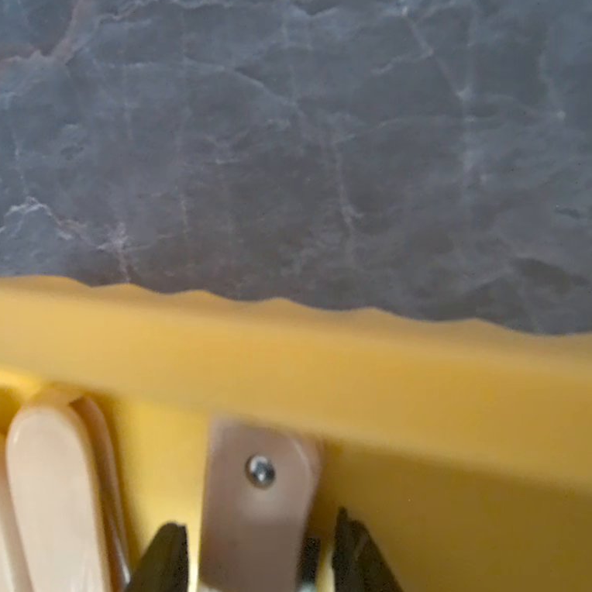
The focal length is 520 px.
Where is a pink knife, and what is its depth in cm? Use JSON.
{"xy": [249, 579], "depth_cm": 8.7}
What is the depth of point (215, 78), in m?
0.100
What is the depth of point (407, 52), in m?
0.087
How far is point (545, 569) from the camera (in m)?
0.083
